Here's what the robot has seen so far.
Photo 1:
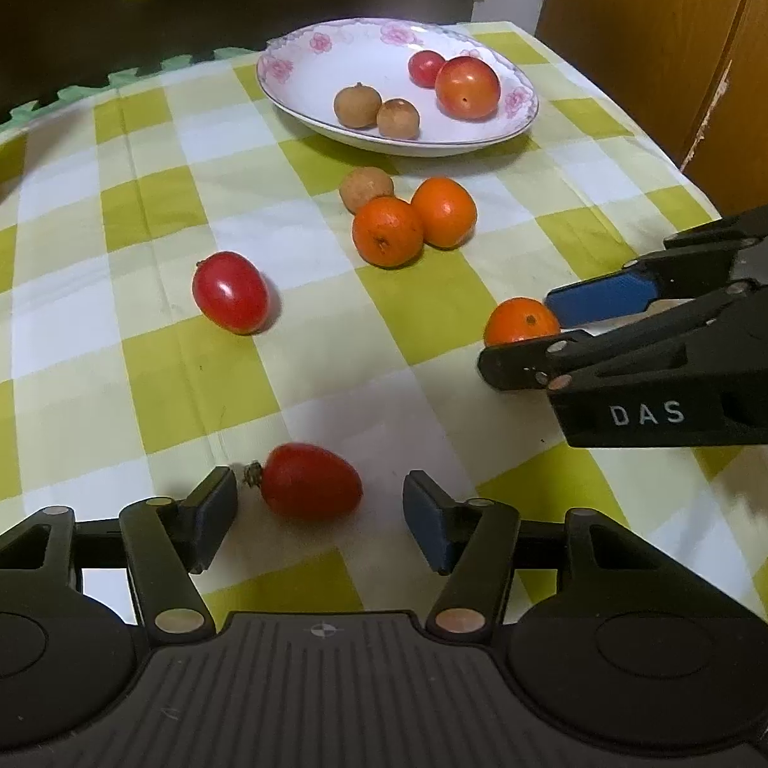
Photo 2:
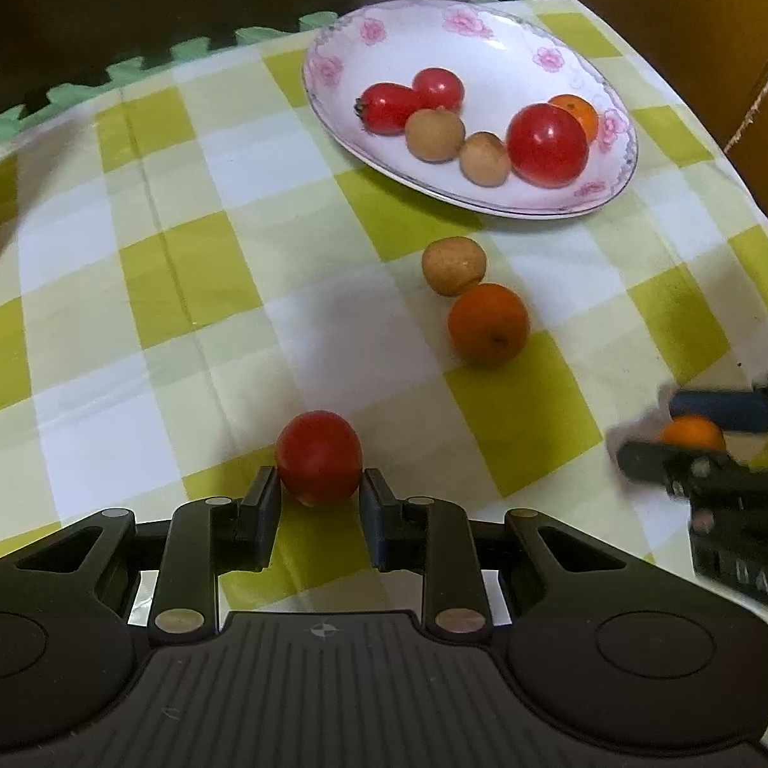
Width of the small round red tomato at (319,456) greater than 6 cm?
No.
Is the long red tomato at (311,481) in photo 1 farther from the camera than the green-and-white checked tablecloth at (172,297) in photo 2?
No.
